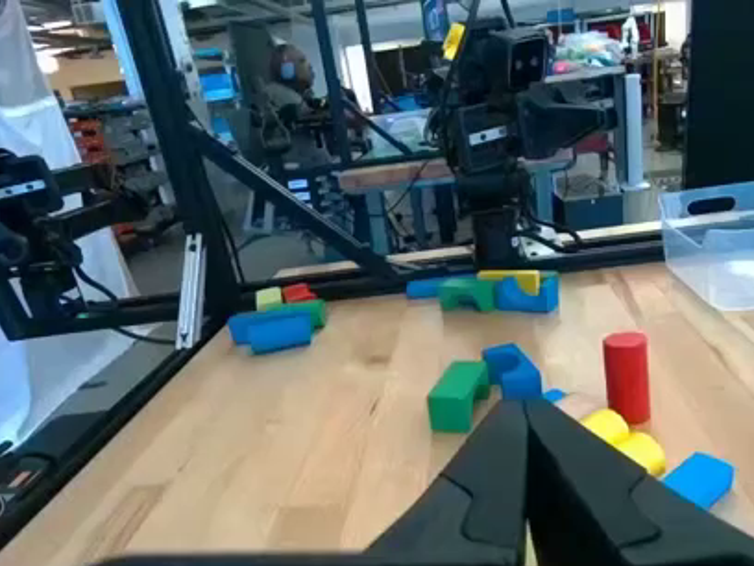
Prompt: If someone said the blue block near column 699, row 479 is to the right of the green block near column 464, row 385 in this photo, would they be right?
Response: yes

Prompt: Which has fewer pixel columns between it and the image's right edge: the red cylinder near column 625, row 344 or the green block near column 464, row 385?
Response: the red cylinder

